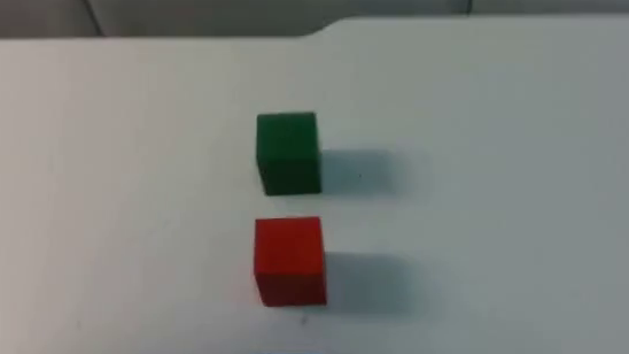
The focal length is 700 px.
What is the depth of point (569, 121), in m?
0.633
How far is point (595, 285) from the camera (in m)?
0.535
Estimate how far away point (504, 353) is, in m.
0.506
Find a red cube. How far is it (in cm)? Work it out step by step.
Pixel: (288, 244)
Edges: (287, 219), (291, 305)
Size in the image = sqrt((291 - 287)**2 + (305 - 219)**2) = 86 px
Real size ~ 6.5 cm
Depth = focal length * real size / size in the image = 700 * 6.5 / 86 = 52.9 cm
